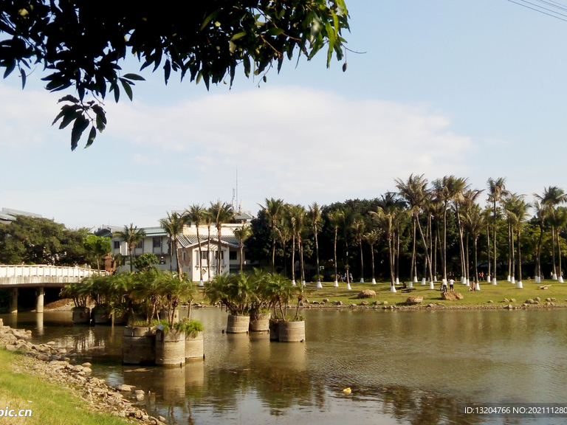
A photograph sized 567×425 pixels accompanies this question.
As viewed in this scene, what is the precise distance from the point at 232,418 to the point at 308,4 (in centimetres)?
1321

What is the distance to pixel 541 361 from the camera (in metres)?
24.7

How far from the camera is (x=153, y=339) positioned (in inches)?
931

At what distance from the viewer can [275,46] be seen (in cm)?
598

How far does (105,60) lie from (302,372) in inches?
748

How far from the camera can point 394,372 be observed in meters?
22.6

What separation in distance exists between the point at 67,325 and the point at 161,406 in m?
29.8

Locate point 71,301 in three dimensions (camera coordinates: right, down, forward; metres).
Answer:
(-23.47, 9.84, 62.37)

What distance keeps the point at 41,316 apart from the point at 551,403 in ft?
148

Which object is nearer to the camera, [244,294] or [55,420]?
[55,420]

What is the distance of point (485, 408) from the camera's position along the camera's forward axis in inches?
672

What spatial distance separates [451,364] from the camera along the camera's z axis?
79.0 ft

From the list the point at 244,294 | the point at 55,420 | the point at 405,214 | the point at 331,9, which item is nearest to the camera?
the point at 331,9

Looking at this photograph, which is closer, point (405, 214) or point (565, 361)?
point (565, 361)

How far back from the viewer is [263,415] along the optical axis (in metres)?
16.4

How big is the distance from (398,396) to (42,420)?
11807mm

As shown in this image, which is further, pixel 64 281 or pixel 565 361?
pixel 64 281

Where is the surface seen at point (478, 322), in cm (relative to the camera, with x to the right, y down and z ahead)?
(1387, 783, 4180)

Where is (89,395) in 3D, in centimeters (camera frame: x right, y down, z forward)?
(-570, 538, 1662)

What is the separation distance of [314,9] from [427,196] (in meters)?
61.7

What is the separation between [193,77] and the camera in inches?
231

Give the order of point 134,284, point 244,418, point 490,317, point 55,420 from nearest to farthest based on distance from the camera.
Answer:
point 55,420 < point 244,418 < point 134,284 < point 490,317

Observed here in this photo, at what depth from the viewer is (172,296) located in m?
25.8
